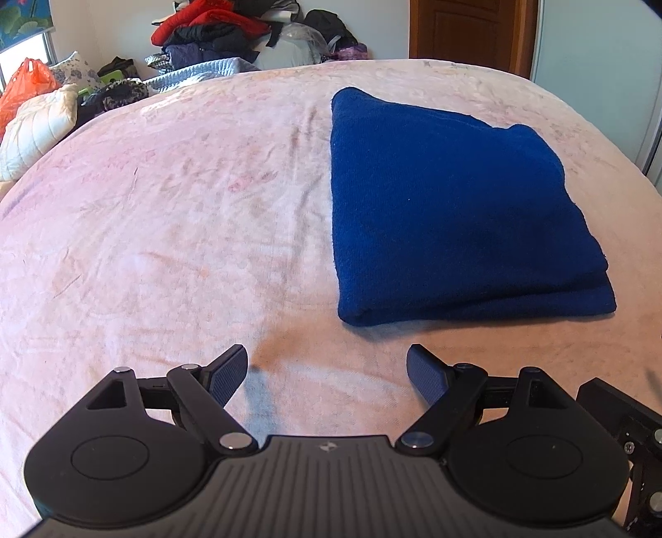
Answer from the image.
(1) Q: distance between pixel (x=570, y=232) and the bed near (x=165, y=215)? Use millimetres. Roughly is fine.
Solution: About 340 mm.
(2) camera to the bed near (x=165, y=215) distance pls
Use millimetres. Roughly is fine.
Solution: About 260 mm.
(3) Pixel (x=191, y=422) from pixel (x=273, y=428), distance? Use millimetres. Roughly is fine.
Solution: About 80 mm.
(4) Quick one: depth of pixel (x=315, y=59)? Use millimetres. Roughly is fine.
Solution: About 1583 mm.
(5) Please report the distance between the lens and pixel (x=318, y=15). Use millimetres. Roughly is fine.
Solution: About 1575 mm.
